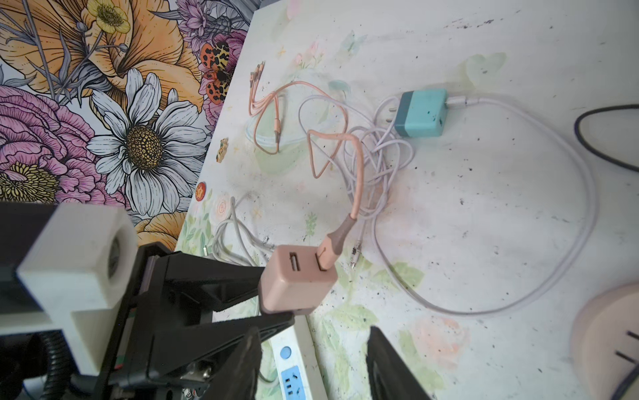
Sideways and up-down adjustment to point the claw at the white power strip @ (294, 367)?
a: right 0.022 m, then down 0.199 m
b: left 0.022 m, then up 0.199 m
c: left 0.022 m, then down 0.199 m
d: right 0.022 m, then up 0.199 m
-> c
Estimate how far from the lens the charger @ (297, 280) is.
a: 0.082 m
b: 0.129 m
-> b
Approach-axis distance from fingertips to the white power strip @ (294, 367), please.
a: 0.164 m
b: 0.106 m
-> b
